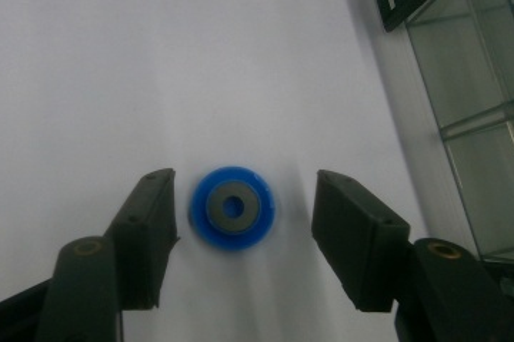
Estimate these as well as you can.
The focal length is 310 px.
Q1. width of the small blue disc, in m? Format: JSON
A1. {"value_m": 0.029}

